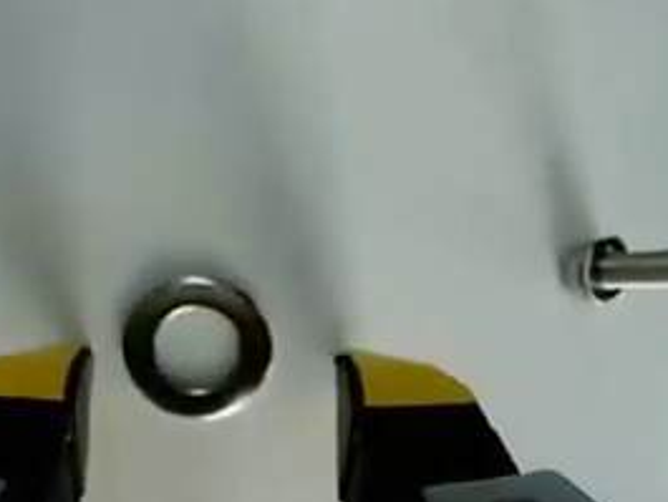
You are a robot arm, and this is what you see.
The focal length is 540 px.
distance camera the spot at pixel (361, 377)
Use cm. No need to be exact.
About 10 centimeters.

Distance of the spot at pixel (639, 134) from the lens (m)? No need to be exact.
About 0.16 meters.

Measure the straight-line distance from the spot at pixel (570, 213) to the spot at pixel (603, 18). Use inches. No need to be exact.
About 3 inches.

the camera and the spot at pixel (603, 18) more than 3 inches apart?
Yes.

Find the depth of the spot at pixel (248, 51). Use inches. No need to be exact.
About 5 inches.

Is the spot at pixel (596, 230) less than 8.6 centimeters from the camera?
No.

